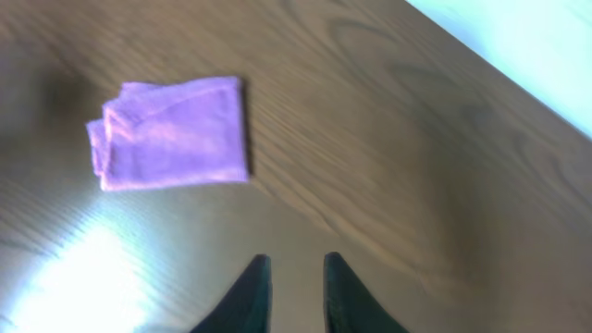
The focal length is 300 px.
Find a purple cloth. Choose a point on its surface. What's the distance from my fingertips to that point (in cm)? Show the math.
Where the fingertips would meet: pixel (292, 275), depth: about 9.5 cm
Purple cloth: pixel (165, 135), depth: about 35.8 cm
Ahead = object depth - fingertip depth = 35.8 - 9.5 = 26.3 cm
Right of the fingertips: about -15.3 cm
Down from the fingertips: about -7.0 cm
Total distance = sqrt(ahead^2 + right^2 + down^2) = sqrt(26.3^2 + (-15.3)^2 + (-7.0)^2) = 31.2 cm
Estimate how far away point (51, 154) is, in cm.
33.5
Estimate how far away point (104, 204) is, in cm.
34.1
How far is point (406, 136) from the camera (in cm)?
42.5
